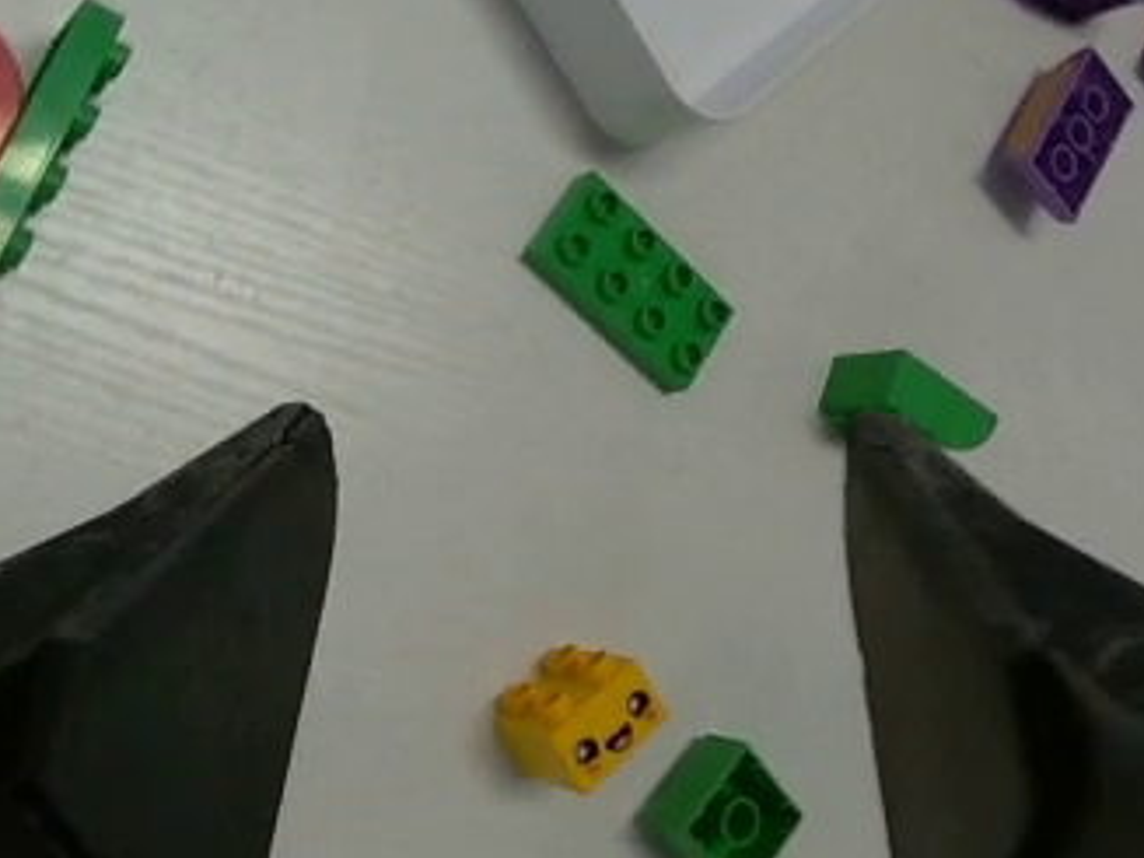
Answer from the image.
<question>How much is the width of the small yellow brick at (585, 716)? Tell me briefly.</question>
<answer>1.7 inches or so.</answer>
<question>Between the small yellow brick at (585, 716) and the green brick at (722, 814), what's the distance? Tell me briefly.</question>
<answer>2.4 inches or so.</answer>
